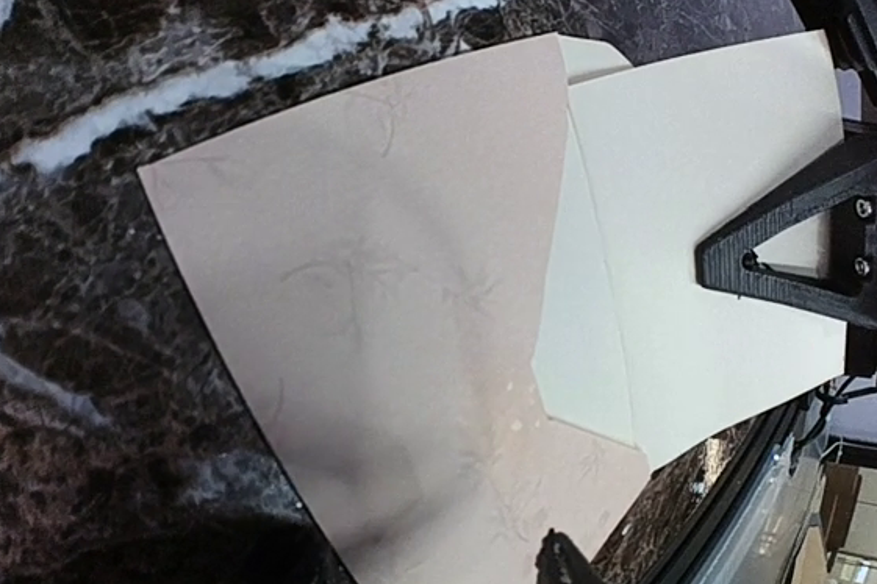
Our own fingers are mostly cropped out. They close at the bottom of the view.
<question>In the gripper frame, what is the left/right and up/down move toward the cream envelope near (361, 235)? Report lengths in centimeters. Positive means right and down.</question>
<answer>(-1.4, -5.4)</answer>
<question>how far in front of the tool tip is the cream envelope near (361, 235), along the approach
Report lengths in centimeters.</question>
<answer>2.9</answer>
